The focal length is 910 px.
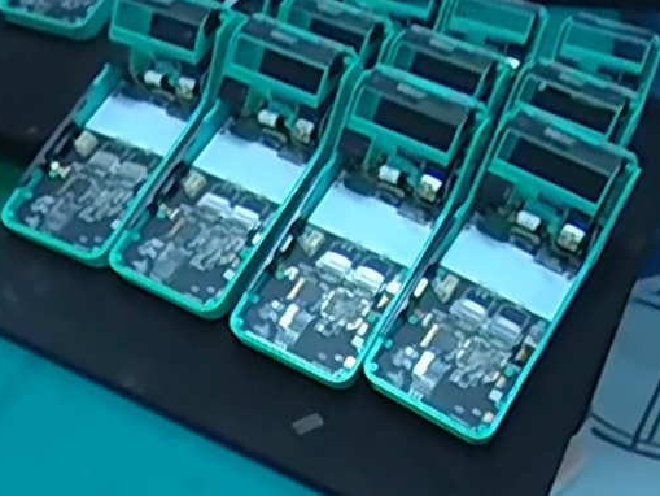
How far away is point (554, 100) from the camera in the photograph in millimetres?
583

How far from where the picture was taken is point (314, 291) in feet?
1.631

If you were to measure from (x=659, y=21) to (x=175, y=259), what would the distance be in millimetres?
775

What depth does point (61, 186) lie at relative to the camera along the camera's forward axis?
0.545 meters

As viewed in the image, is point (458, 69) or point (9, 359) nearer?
point (9, 359)

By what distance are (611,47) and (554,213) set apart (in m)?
0.304

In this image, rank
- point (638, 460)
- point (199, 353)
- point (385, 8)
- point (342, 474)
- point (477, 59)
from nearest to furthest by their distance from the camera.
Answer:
point (342, 474), point (199, 353), point (477, 59), point (385, 8), point (638, 460)

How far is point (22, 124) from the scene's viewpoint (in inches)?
24.51

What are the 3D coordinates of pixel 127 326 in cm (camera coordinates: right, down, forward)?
(-11.2, 4.4, 50.6)

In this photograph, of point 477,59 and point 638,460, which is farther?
point 638,460

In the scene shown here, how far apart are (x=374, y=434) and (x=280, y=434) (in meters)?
0.047

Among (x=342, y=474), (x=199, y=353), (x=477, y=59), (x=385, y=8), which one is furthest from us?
(x=385, y=8)

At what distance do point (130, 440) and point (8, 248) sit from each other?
5.87 inches

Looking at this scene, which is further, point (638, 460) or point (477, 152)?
point (638, 460)

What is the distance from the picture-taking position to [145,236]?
1.702 feet

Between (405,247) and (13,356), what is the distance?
222mm

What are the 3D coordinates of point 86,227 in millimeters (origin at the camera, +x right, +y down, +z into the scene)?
(-141, -12, 528)

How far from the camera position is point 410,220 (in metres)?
0.524

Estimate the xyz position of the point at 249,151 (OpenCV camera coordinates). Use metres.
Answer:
(-0.049, -0.058, 0.550)

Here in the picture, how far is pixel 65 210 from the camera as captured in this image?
0.536 metres

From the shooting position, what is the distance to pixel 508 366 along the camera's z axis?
46.5cm

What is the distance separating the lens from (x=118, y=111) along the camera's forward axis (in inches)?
22.72

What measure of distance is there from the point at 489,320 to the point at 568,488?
105.8 cm
